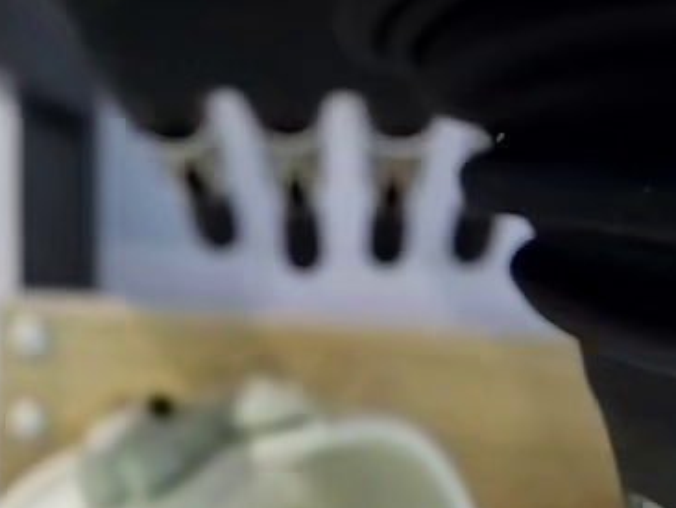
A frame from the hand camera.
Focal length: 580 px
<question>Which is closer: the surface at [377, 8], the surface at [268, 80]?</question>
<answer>The surface at [377, 8] is closest.</answer>
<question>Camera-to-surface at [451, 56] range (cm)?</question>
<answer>7.1cm, roughly.</answer>
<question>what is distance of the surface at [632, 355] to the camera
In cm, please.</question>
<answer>Somewhere near 6.3cm.</answer>
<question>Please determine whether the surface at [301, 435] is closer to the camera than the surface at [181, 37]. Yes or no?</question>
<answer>no</answer>
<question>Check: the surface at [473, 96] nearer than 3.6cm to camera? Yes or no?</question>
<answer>no</answer>
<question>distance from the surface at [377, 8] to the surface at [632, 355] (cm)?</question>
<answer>I get 4.9cm.</answer>
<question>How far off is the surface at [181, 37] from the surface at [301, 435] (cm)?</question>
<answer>Around 10.3cm.</answer>
